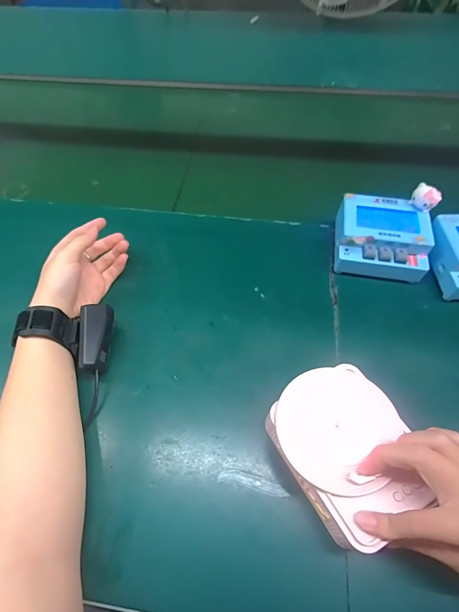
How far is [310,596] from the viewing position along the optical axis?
245 millimetres

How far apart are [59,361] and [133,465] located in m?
0.122

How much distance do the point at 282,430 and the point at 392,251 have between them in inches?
10.17

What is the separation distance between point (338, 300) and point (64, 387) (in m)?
0.315

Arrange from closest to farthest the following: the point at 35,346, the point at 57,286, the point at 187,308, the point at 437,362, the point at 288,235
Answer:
the point at 35,346
the point at 57,286
the point at 187,308
the point at 288,235
the point at 437,362

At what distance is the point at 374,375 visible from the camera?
2.486ft

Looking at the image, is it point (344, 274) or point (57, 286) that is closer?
point (57, 286)

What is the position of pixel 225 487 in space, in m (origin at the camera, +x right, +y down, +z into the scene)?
(-0.004, 0.164, 0.286)

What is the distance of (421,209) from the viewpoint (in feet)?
1.357

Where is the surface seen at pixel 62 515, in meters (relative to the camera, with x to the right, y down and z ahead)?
(-0.127, 0.159, 0.233)

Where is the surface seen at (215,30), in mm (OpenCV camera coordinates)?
(-41, -729, 915)

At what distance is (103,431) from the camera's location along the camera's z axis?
309 mm

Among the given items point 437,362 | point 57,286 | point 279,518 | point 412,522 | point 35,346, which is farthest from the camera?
point 437,362

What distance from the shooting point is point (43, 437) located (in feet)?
0.826

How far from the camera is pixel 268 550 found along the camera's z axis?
0.261m

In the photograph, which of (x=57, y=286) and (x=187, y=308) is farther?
(x=187, y=308)

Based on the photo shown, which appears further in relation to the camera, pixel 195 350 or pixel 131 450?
pixel 195 350

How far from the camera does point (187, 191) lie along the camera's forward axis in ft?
1.744

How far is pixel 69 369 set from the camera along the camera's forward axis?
0.317m

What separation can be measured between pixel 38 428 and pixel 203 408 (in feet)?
0.486

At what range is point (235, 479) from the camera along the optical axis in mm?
290

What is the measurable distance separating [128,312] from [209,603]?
0.288 metres

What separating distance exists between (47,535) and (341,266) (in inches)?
15.39
